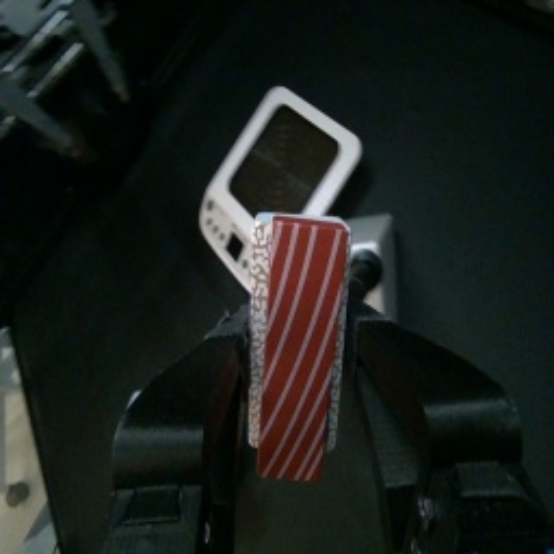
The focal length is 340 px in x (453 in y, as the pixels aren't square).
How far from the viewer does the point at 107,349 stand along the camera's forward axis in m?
0.513

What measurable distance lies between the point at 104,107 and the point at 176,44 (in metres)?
0.162

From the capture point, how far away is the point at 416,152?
38.5 cm

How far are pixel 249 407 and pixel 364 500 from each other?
249 millimetres

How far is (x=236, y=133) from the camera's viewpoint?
51.0 centimetres

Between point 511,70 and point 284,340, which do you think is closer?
point 284,340

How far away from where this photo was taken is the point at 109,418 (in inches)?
18.83

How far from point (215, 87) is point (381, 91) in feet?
0.902

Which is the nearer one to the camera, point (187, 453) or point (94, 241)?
point (187, 453)

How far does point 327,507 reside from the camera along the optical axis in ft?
1.095

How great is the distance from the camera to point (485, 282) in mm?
324

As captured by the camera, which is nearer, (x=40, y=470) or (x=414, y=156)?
(x=414, y=156)

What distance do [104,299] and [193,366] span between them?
51.2 cm

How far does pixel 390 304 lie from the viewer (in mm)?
330

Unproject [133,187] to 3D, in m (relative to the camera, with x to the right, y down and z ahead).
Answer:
(-0.247, -0.125, 0.580)

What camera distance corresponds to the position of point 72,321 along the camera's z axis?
0.563 meters

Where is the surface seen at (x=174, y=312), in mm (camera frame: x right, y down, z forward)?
(-144, 29, 475)
